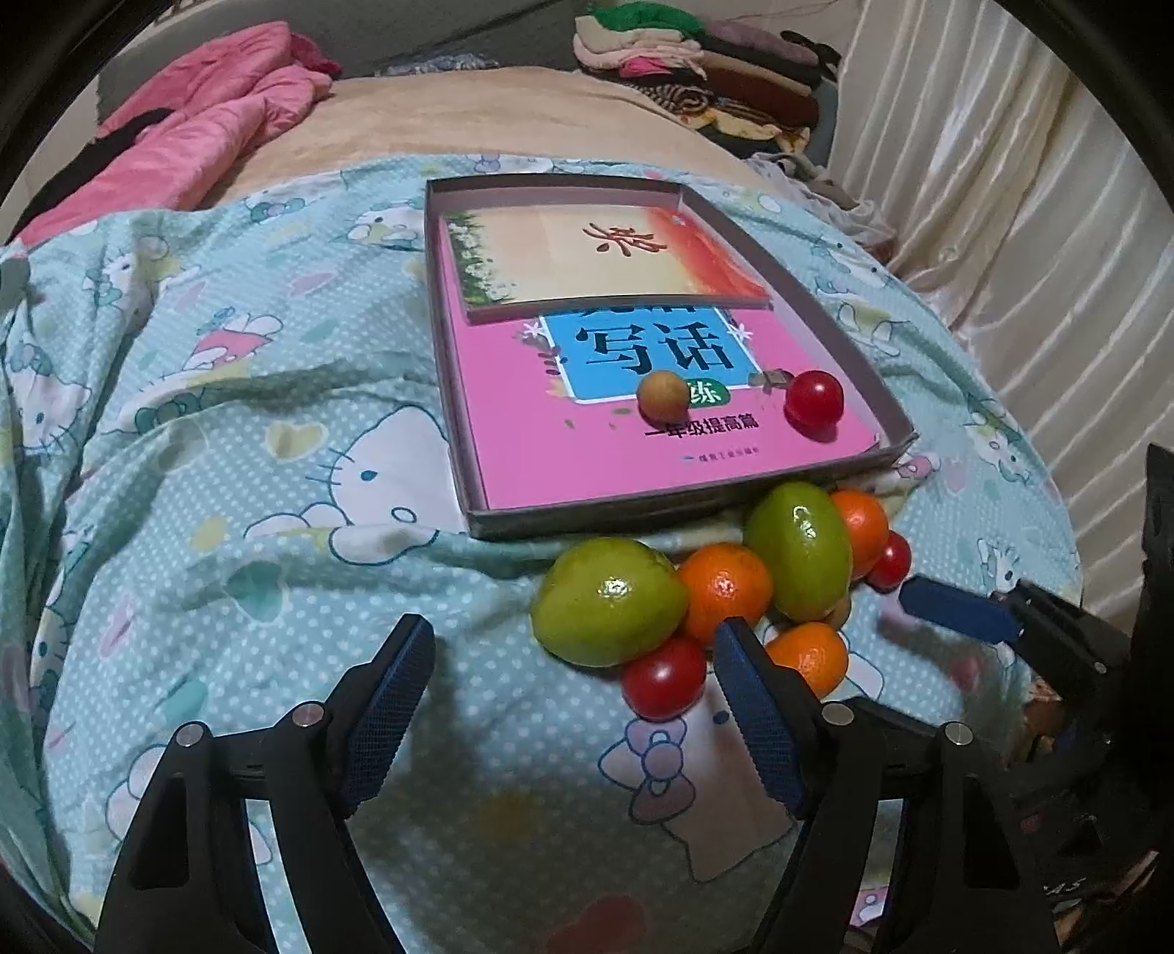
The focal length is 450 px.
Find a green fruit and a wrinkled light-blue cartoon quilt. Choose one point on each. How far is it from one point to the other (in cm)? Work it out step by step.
Green fruit: at (610, 610), depth ≈ 13.0 cm
Wrinkled light-blue cartoon quilt: at (257, 456), depth ≈ 16.6 cm
Gap across the image ≈ 16.2 cm
Depth gap = 16.6 − 13.0 = 3.6 cm
Straight-line distance = √(gap across the image² + depth gap²) = √(16.2² + 3.6²) = 16.6 cm
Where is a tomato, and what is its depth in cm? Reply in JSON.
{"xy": [665, 676], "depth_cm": 13.9}
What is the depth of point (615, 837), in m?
0.116
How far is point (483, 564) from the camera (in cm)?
14.7
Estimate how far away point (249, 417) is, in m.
0.171
